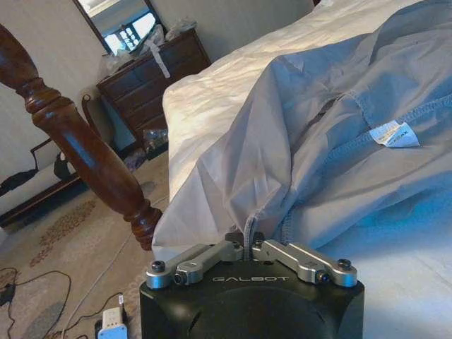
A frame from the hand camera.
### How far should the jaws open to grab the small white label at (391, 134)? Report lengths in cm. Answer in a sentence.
From the image, the width of the small white label at (391, 134) is estimated at 2.4cm.

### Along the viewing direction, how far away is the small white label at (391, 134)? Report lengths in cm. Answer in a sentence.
Measured from the camera, the small white label at (391, 134) is 24.5cm away.

